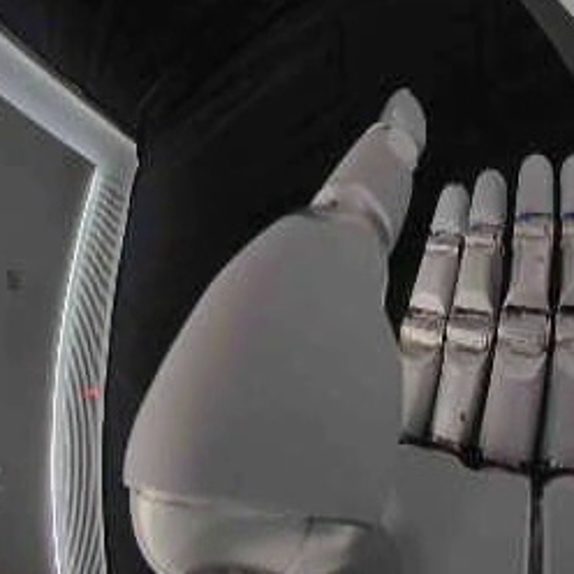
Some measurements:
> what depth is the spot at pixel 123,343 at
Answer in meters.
1.553 m
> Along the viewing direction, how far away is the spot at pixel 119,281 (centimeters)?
171.6 cm
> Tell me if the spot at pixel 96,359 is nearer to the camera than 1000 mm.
no
